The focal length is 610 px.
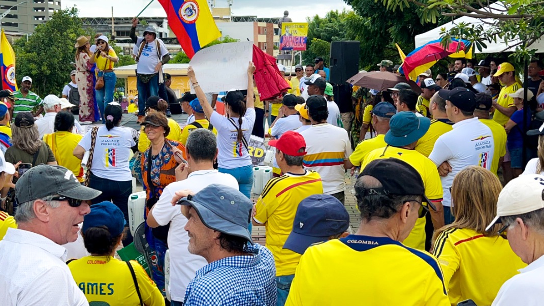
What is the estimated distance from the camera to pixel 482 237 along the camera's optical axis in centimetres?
335

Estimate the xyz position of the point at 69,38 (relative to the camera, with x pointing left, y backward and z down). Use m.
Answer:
(11.59, -33.80, -6.57)

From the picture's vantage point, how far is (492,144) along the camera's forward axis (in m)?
6.02

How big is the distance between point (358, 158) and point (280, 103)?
710 centimetres

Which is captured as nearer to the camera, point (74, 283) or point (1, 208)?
point (74, 283)

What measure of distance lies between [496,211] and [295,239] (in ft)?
3.62

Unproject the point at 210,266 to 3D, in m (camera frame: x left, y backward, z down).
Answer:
(0.28, -2.79, 0.52)

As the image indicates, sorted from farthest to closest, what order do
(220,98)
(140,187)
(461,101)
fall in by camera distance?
(140,187) → (220,98) → (461,101)

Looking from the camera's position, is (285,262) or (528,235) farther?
(285,262)

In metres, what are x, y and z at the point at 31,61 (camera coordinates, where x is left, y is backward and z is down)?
(13.59, -33.24, -5.16)

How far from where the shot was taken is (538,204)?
8.23 ft

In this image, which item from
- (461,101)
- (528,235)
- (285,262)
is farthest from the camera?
(461,101)

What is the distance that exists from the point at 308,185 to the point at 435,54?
7568 mm

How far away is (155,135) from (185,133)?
1794 mm

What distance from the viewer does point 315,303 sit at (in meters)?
2.49

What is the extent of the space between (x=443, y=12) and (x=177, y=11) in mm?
3413

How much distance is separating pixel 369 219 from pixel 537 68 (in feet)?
28.5

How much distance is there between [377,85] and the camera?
11938 millimetres

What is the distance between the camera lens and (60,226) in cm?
275

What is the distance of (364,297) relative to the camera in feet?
7.91

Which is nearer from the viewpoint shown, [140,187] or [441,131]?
[441,131]

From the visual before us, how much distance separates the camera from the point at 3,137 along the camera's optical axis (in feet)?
23.1

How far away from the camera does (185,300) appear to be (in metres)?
2.69
